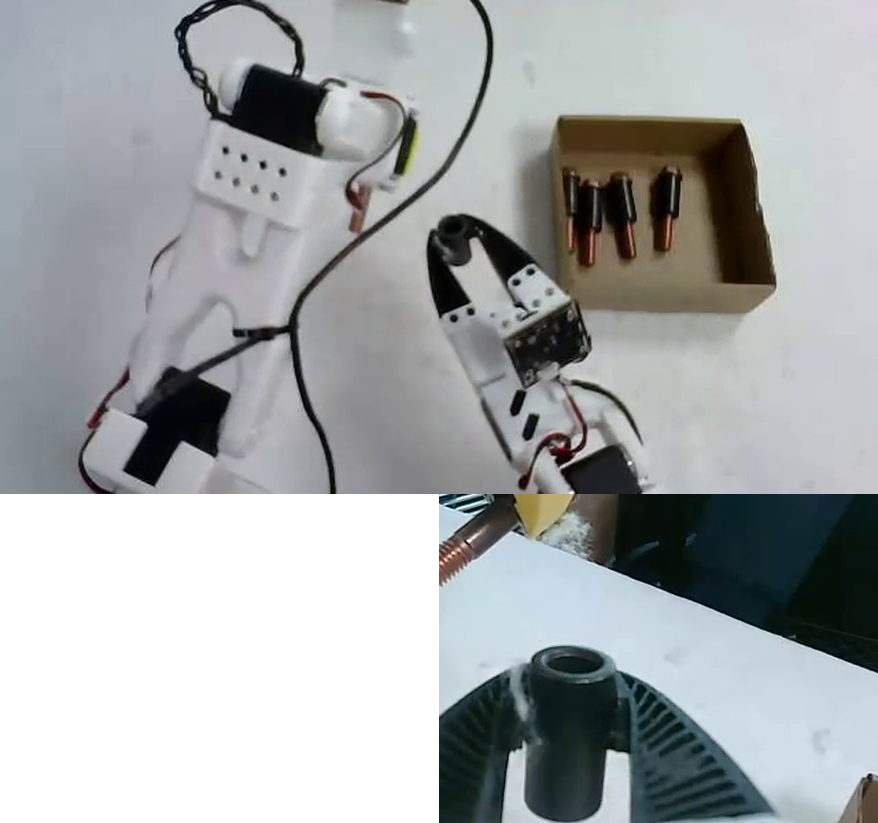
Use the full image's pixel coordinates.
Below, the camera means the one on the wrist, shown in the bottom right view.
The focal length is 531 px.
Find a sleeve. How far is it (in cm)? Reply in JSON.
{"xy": [568, 724], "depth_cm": 11.5}
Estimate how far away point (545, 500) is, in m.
0.13
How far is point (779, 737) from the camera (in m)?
0.32
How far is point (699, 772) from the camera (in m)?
0.09
